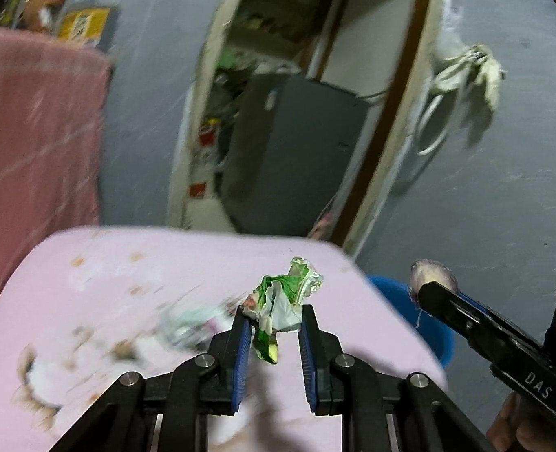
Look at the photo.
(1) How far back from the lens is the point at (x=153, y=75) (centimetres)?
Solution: 46.7 cm, roughly.
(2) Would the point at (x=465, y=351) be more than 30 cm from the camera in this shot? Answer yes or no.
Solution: yes
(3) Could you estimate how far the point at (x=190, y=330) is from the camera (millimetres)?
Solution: The camera is 174 mm from the point at (x=190, y=330).
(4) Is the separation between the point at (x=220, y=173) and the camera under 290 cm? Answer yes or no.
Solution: yes
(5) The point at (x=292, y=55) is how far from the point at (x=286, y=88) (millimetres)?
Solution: The distance is about 1074 mm.
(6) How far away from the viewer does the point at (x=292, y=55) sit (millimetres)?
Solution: That's 1659 mm.
